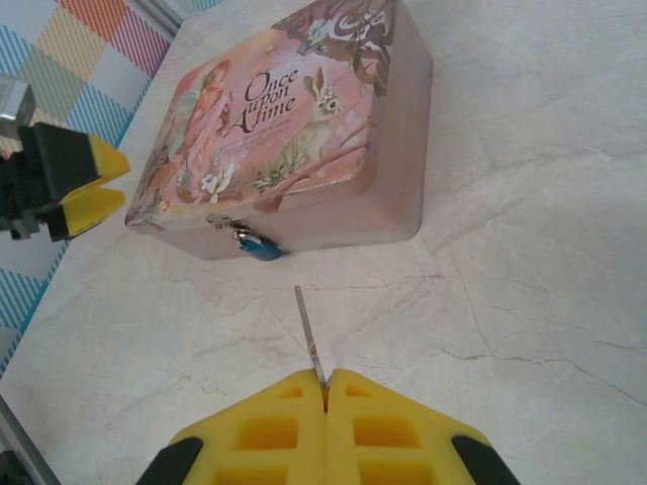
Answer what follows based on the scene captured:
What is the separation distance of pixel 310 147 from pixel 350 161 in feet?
0.116

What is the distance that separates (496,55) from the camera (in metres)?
0.295

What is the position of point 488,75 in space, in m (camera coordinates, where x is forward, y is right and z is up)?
(0.292, 0.126, 0.125)

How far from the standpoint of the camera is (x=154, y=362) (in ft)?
1.281

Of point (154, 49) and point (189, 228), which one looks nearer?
point (189, 228)

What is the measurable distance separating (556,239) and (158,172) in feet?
1.021

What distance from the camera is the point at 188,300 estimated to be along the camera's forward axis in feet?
1.300

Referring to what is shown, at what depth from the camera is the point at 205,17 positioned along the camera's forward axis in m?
0.694

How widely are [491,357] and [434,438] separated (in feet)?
0.572

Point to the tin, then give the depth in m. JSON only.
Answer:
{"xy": [304, 112], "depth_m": 0.258}

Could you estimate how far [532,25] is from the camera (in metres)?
0.287

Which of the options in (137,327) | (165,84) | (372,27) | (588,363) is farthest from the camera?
(165,84)

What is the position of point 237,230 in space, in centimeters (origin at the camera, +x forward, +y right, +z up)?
(29.6, -6.1, 1.0)

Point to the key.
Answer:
(308, 327)

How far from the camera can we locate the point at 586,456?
0.584 feet

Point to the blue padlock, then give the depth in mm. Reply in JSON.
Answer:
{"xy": [260, 246], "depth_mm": 309}

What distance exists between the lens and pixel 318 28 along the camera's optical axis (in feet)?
0.950

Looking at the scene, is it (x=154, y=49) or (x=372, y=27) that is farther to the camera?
(x=154, y=49)

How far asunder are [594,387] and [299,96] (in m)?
0.236

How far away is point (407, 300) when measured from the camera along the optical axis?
25.9cm
